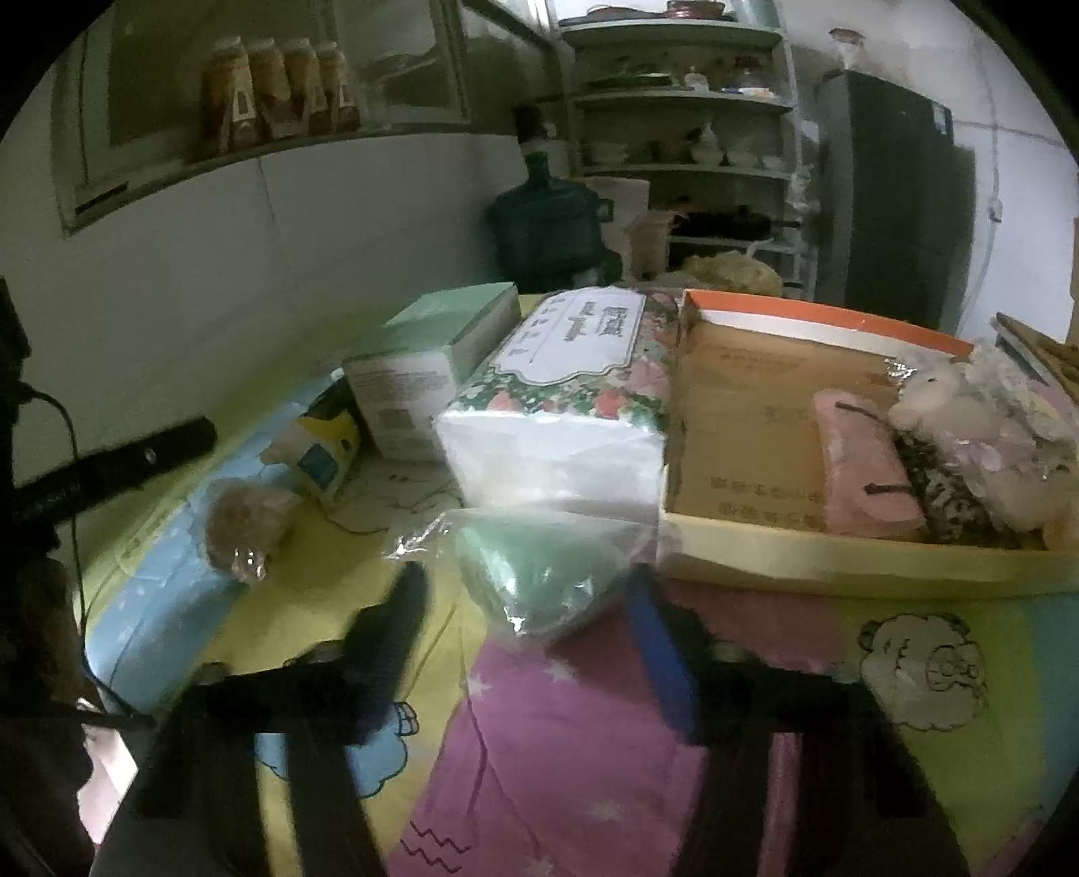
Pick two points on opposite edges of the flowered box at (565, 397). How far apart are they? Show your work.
Actual size ≈ 7.4 cm
Opposite edges: (462, 388), (668, 407)
Apparent size = √((668 - 462)² + (407 - 388)²) = 207 px
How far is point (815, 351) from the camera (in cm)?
24.5
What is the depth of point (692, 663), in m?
0.073
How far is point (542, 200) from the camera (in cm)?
79.8
